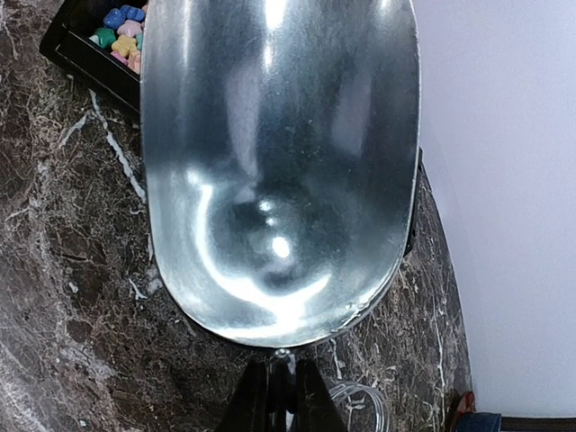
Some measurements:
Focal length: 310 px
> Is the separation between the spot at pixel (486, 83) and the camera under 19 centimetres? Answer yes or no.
no
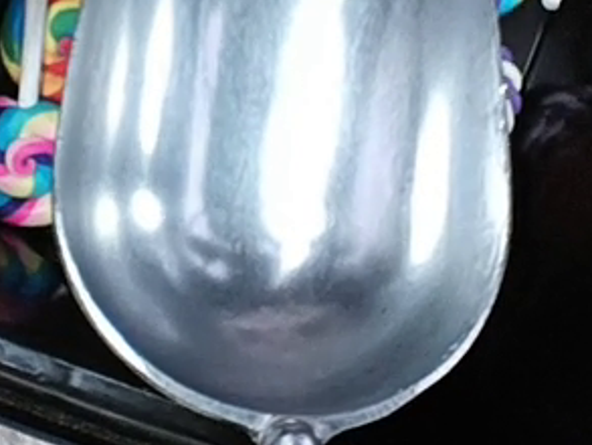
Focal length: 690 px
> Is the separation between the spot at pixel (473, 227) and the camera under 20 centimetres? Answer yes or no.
yes
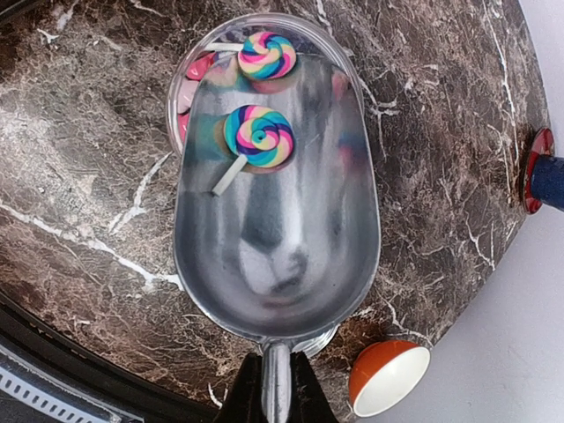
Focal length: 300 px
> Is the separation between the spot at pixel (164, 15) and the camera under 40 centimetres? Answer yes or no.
yes
